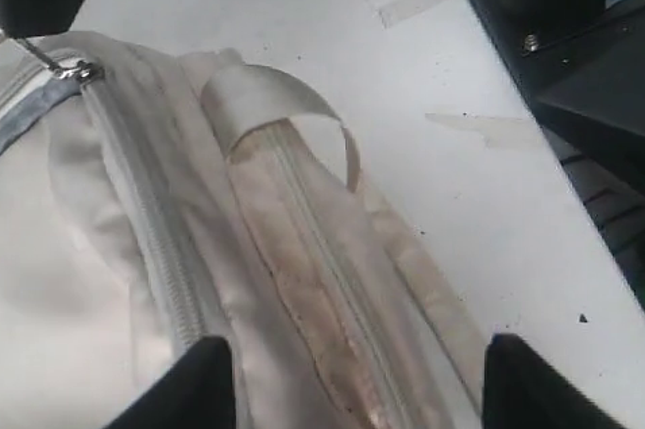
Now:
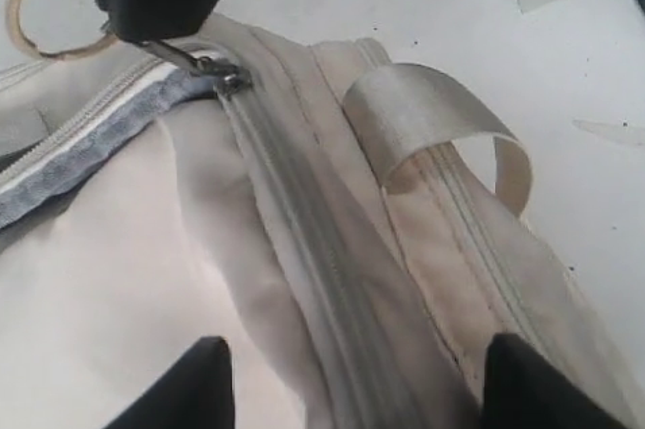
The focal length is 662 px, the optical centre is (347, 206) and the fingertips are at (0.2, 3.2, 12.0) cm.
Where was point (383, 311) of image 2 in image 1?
[194, 228]
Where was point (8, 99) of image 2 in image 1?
out of view
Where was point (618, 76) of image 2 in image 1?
[460, 76]
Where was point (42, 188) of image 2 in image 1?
out of view
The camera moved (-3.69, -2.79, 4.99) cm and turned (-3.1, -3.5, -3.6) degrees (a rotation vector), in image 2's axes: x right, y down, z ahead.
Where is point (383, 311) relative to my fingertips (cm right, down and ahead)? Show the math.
Same point in image 1: (194, 228)
Lens distortion: small
Corrected for the turn = (194, 228) rotated by (3.1, 3.5, 3.6) degrees = (236, 184)
Disparity in x = 236 - 383 = -147 px
Pixels from centre = 236 - 347 = -111 px
Depth = (focal length * move right - pixels from centre * move ahead) / disparity = (662 * (-3.69) - (-111) * 4.99) / (-147) = (-2442.78 - (-553.89)) / (-147) = -1888.89 / (-147) = 12.8 cm
Right of the camera = (x - centre x) * depth / focal length = (383 - 347) * 12.8 / 662 = 0.7 cm
Down from the camera = (y - centre y) * depth / focal length = (311 - 206) * 12.8 / 662 = 2.0 cm
From the fingertips = (right, down, depth) - fingertips = (0.7, 2.0, 12.8) - (0.2, 3.2, 12.0) = (0.5, -1.2, 0.8) cm
Between the fingers? maybe
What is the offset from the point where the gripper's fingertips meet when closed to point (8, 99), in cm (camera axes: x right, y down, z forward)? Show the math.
Same point in image 1: out of view, so can't triangulate
Depth by eye ≈ 24.1 cm
Right of the camera = (x - centre x) * depth / focal length = (8 - 347) * 24.1 / 662 = -12.3 cm
Down from the camera = (y - centre y) * depth / focal length = (99 - 206) * 24.1 / 662 = -3.9 cm
From the fingertips = (right, down, depth) - fingertips = (-12.3, -3.9, 24.1) - (0.2, 3.2, 12.0) = (-12.5, -7.1, 12.1) cm
Between the fingers? no
